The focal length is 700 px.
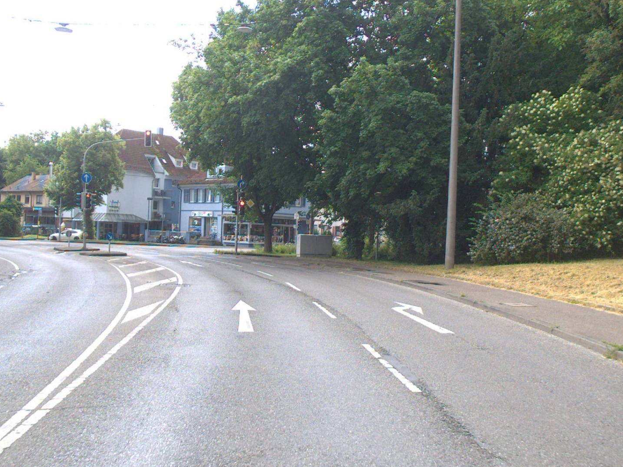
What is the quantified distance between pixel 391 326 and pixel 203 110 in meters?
25.8

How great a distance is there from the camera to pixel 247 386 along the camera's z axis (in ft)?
23.0

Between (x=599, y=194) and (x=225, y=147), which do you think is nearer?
(x=599, y=194)

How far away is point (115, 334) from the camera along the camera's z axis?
1010 centimetres

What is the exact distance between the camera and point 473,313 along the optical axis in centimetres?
1370

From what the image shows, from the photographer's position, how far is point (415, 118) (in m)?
27.4

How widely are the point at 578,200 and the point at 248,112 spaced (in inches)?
580

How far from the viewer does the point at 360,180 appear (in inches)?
1125

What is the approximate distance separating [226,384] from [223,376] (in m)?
0.46

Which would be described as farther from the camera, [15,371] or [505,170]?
[505,170]

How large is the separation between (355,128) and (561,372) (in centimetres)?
2191

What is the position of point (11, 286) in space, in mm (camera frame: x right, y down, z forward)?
(-7999, 1348, 18428)

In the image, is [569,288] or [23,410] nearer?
[23,410]

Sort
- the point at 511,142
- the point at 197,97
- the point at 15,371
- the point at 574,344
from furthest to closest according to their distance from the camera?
the point at 197,97, the point at 511,142, the point at 574,344, the point at 15,371

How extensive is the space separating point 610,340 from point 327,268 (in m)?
19.8

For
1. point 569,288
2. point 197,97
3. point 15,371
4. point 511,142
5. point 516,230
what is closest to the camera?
point 15,371

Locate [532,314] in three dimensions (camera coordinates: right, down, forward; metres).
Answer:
(4.01, 1.41, 12.84)

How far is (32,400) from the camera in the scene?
20.5 ft

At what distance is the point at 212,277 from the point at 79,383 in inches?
639

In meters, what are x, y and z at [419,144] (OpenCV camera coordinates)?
(4.22, -3.32, 27.39)

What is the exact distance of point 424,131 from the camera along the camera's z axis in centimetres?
2750

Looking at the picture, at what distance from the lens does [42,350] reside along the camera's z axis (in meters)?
8.75

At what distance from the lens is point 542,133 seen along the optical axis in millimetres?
31853
